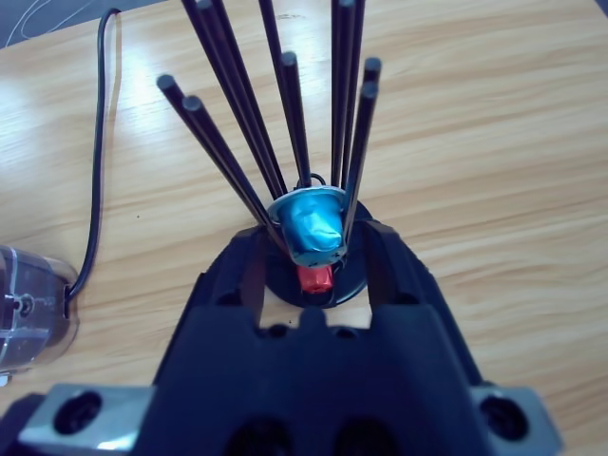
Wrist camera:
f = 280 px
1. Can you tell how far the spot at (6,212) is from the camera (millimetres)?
The camera is 280mm from the spot at (6,212).
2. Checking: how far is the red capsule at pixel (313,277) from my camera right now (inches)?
8.0in, roughly.
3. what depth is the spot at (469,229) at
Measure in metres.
Maybe 0.250m.
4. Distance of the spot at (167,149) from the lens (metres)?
Somewhere near 0.289m.
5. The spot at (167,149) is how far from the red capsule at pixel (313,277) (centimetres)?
Around 21.0cm, point to point.
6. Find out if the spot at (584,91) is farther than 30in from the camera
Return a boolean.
False
